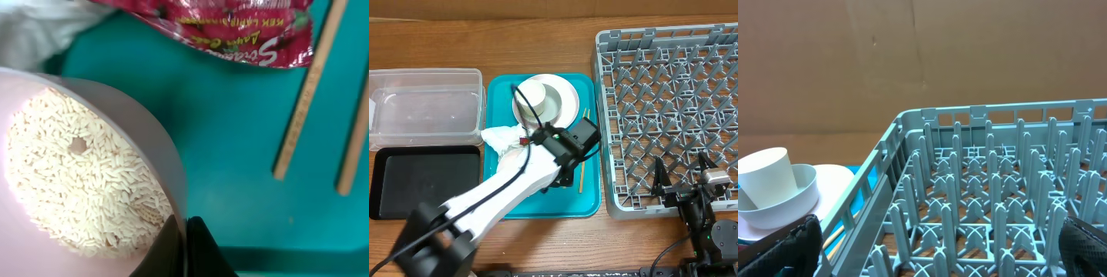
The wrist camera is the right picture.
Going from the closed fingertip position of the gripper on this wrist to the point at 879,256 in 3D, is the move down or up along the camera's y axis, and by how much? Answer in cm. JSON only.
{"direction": "down", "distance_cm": 6.0}

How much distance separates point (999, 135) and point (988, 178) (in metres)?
0.11

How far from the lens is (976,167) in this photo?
0.42 metres

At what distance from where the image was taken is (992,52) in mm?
526

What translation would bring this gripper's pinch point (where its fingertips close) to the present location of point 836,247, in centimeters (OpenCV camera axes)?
(-9.0, 7.2, 15.5)

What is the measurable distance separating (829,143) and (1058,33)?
1.925ft

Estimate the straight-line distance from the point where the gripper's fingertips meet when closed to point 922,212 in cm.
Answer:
27.1

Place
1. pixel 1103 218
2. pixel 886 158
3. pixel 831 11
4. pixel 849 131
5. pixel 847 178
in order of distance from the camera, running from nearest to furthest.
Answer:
pixel 1103 218 < pixel 886 158 < pixel 847 178 < pixel 831 11 < pixel 849 131

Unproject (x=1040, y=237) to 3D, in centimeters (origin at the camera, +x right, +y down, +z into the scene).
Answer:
(13.9, 11.6, 28.3)

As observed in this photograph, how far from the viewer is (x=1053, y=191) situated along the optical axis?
0.35 m

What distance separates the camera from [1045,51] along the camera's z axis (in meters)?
0.50

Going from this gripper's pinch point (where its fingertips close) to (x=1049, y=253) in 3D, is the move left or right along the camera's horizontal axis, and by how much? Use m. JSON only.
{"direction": "right", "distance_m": 0.118}

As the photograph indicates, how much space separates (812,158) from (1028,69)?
528mm

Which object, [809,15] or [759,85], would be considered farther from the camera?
[759,85]

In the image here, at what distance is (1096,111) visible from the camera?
0.43 m

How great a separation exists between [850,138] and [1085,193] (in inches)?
21.61

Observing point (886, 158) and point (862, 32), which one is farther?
point (862, 32)

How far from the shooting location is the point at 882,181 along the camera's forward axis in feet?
1.17

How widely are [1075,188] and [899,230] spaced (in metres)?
0.24

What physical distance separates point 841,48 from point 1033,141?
0.48 m

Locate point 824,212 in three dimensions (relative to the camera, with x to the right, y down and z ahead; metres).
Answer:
(-0.145, 0.111, 0.381)

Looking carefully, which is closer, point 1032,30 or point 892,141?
point 892,141

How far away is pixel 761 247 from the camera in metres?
0.07

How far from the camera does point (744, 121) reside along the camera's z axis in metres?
0.78

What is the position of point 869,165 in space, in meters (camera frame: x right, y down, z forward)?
(-0.066, 0.033, 0.320)

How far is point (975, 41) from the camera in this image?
524 millimetres

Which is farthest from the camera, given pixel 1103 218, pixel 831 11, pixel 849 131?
pixel 849 131
